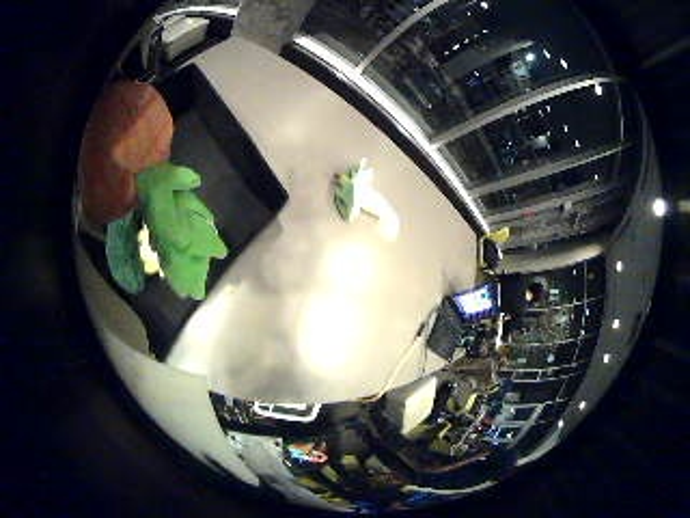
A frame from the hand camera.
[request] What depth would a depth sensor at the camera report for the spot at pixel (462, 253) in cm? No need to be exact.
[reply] 91
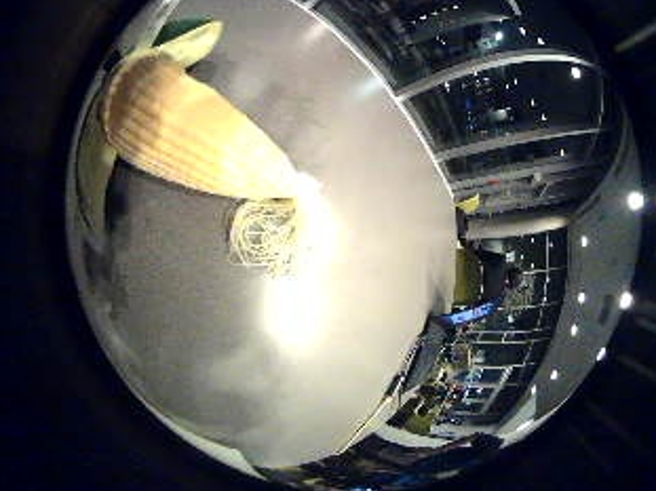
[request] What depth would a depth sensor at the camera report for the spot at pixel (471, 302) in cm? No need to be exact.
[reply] 75
